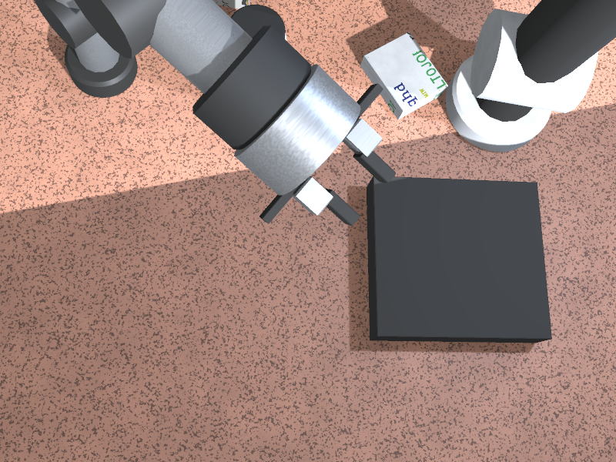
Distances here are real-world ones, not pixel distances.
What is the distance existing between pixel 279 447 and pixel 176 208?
11.40 inches

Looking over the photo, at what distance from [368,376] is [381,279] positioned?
111 mm

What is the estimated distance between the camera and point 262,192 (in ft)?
2.596

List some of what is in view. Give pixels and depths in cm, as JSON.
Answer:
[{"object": "box", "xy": [403, 75], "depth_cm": 82.3}]

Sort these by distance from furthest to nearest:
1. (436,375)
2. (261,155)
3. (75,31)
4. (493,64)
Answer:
(436,375)
(493,64)
(75,31)
(261,155)

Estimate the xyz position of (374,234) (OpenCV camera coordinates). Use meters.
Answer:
(0.074, 0.004, 0.749)

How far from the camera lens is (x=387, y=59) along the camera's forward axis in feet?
2.711

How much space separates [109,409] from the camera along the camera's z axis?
0.709 m

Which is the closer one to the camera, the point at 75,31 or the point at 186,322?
the point at 75,31

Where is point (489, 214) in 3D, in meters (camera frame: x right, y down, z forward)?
(0.207, -0.019, 0.769)

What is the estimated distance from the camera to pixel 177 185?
0.782m

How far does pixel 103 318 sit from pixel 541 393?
1.629ft

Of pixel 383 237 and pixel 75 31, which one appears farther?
pixel 383 237

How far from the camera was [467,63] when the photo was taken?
82.7 centimetres

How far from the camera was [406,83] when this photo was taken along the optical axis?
82.0cm

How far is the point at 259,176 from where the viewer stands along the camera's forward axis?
1.422 feet

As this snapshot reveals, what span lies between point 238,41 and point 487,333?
461 millimetres

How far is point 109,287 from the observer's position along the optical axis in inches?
29.24
